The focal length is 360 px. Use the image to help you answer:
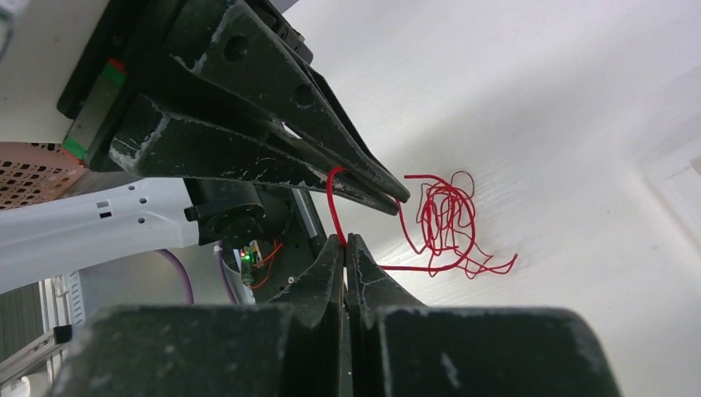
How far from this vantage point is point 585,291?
316mm

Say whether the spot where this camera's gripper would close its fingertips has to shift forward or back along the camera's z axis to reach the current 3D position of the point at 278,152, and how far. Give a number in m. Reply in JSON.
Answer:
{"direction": "back", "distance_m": 0.019}

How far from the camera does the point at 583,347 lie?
0.032 metres

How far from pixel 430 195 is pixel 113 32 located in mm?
334

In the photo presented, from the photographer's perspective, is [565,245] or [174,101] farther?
[565,245]

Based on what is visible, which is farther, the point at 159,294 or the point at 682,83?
the point at 159,294

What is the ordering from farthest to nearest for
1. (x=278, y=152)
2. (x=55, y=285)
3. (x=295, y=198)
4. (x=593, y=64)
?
(x=55, y=285) > (x=295, y=198) > (x=593, y=64) > (x=278, y=152)

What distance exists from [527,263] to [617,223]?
8.2cm

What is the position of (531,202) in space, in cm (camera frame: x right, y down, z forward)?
(17.7, 0.2, 34.5)

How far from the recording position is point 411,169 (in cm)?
40.2

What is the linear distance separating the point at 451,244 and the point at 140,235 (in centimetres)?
29.5

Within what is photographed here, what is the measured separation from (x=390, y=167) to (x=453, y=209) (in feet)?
0.293

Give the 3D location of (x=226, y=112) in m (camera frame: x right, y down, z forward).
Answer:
(-0.039, -0.028, 0.115)

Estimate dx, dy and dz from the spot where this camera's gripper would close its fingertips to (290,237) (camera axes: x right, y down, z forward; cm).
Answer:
(-7.1, 3.0, 29.5)

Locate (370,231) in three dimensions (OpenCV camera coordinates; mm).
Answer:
(26, 36, 413)

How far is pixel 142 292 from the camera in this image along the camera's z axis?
558 mm

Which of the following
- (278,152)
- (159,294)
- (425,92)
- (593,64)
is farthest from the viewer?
(159,294)

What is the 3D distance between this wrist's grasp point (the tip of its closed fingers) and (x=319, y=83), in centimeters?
7.9

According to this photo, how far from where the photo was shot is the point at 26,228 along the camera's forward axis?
26.8 centimetres

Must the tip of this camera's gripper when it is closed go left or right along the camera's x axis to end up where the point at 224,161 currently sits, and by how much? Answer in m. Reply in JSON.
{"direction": "left", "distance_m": 0.039}

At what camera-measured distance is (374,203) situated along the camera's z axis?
0.547ft

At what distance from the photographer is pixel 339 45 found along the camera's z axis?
1.536 feet

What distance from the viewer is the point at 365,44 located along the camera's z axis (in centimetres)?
45.1

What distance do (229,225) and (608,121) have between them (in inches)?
14.47

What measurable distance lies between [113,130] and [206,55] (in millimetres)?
34

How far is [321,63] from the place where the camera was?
0.476m

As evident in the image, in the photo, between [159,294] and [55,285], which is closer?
[159,294]
